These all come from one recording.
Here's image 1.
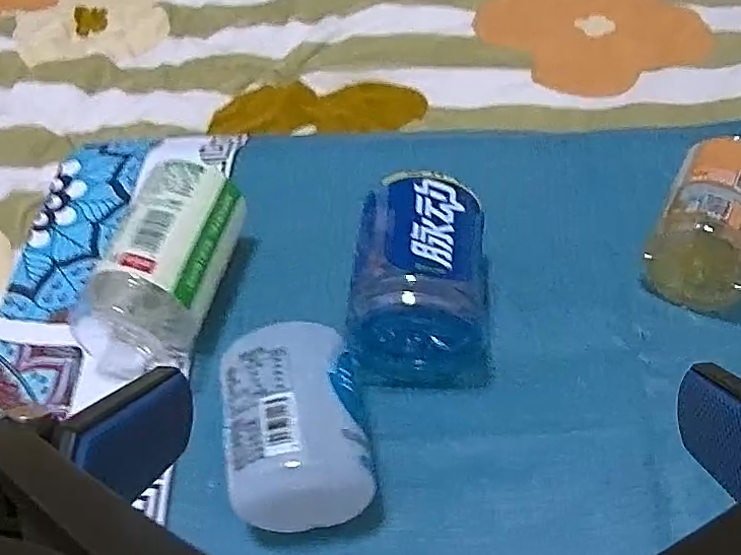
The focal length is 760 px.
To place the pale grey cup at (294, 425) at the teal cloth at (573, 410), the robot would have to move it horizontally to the right in the image.
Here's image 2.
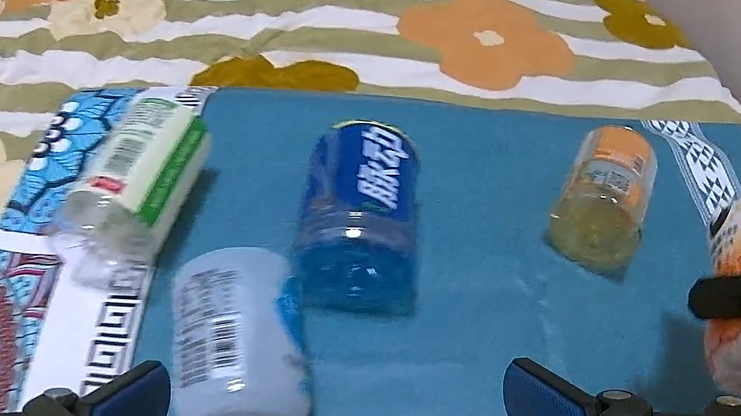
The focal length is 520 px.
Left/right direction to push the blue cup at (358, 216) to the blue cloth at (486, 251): right.
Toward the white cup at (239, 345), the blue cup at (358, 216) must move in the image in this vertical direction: down.
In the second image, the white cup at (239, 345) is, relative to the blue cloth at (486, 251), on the left.
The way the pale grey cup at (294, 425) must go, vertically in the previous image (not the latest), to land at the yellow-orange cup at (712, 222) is up.
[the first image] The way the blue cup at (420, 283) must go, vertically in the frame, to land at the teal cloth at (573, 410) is down.
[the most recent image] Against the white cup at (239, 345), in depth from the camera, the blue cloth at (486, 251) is farther.
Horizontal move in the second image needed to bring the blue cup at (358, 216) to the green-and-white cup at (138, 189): left.
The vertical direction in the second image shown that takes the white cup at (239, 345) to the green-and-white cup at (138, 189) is up.
